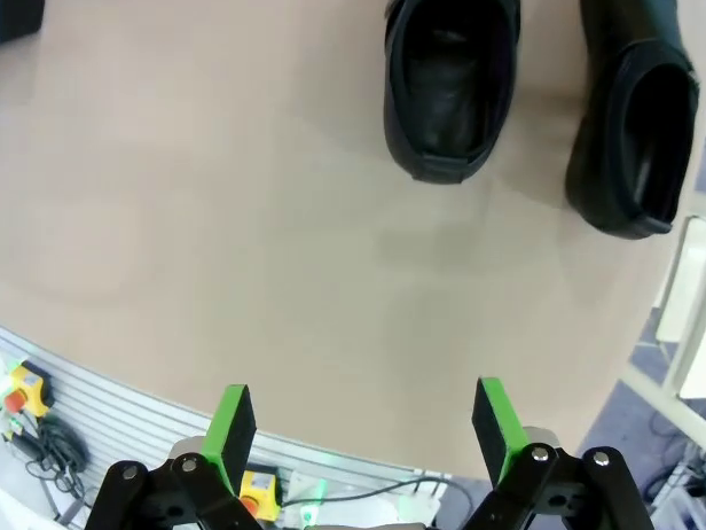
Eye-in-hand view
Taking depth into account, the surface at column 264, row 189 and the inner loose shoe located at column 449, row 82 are 17 cm apart.
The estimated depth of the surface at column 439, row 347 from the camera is 35 cm.
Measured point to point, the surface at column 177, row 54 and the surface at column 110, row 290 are 24 cm apart.
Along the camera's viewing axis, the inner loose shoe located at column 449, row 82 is 28 cm out.
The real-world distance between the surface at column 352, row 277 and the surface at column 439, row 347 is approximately 10 cm.
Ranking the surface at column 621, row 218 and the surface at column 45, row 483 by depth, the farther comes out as the surface at column 45, row 483.
